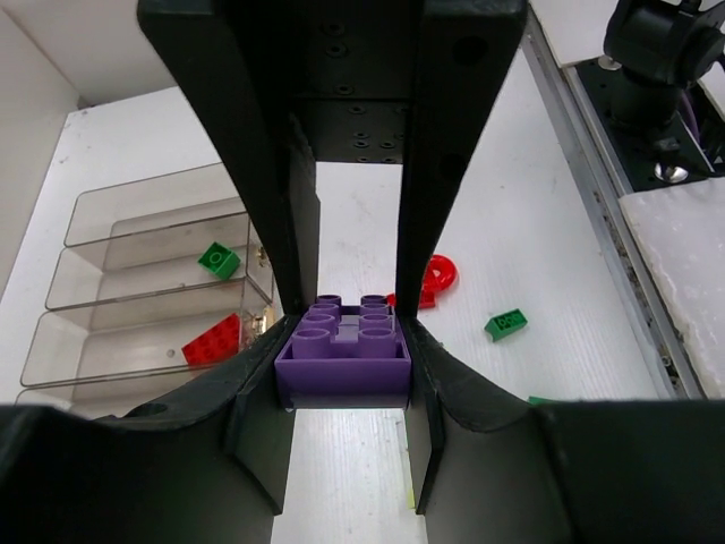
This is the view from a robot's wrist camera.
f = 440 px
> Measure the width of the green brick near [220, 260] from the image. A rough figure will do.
Approx. 4 centimetres.
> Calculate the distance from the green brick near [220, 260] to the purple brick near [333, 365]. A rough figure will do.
Approx. 41 centimetres.
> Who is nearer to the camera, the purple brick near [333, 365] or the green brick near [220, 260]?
The purple brick.
